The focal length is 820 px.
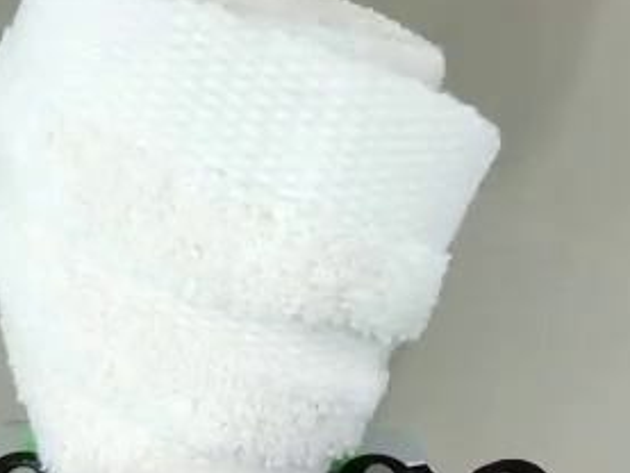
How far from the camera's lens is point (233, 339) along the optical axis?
0.327ft

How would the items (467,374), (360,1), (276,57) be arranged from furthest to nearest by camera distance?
(467,374)
(360,1)
(276,57)

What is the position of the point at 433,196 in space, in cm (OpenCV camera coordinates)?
(1.5, -0.5, 10.4)

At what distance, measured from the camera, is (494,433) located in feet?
0.792

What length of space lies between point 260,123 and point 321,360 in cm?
3.1

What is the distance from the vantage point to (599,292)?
0.225 metres

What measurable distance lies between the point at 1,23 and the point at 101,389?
0.434ft

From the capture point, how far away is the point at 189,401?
10.0 centimetres

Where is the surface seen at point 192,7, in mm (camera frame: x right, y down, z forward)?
(-14, -26, 90)

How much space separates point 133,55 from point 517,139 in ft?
0.451

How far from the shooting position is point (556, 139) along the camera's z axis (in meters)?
0.208

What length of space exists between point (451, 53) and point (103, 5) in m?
0.124

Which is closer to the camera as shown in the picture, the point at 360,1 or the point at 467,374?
the point at 360,1

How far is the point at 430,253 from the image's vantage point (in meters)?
0.108

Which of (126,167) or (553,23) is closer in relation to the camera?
(126,167)

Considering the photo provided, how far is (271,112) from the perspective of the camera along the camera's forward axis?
92 millimetres

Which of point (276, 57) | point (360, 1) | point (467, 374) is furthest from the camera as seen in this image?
point (467, 374)

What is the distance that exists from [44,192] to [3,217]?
0.034 ft

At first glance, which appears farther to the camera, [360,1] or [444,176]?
[360,1]

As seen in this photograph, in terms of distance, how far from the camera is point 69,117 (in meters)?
0.095

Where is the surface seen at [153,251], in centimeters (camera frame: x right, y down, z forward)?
(-1.9, 0.2, 9.7)

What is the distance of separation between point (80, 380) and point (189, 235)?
25 mm

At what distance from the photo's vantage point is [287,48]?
9.0 cm
